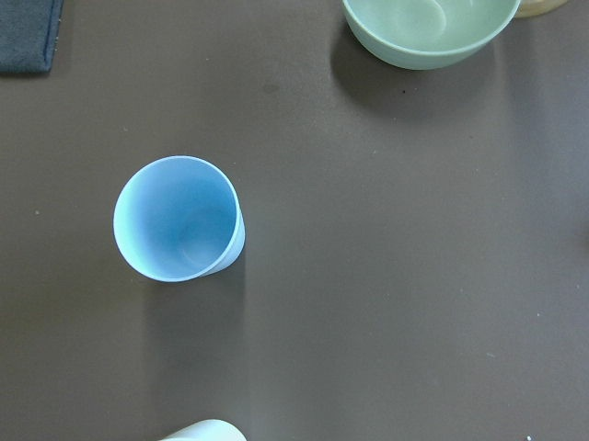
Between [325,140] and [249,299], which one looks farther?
[325,140]

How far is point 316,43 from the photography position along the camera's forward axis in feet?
1.201

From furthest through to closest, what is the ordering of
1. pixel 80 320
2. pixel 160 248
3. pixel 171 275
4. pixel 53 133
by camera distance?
1. pixel 53 133
2. pixel 80 320
3. pixel 160 248
4. pixel 171 275

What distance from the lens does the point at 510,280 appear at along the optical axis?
319mm

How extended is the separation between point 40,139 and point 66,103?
0.038 metres

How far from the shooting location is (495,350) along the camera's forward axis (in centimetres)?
30.9

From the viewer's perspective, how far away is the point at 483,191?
33.3 centimetres

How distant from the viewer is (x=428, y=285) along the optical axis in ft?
1.053

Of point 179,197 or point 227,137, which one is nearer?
point 179,197

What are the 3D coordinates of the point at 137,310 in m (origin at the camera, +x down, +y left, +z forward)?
(0.070, 0.122, 0.327)

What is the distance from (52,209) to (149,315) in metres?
0.121

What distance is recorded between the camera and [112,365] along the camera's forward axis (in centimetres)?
32.0

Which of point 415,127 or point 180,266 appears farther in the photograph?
point 415,127

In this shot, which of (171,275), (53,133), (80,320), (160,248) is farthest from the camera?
(53,133)

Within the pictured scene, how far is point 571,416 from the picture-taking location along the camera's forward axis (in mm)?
298

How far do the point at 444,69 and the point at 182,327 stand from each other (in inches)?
11.70

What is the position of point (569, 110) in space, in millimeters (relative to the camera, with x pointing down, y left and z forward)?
(-88, -221, 343)

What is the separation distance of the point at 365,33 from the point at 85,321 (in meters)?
0.301

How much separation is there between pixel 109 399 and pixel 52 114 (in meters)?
0.239

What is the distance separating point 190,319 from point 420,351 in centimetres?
17.3

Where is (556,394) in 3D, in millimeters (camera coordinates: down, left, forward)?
(125, -186, 302)

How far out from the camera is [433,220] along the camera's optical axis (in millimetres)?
331

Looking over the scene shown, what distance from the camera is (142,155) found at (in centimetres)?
35.3
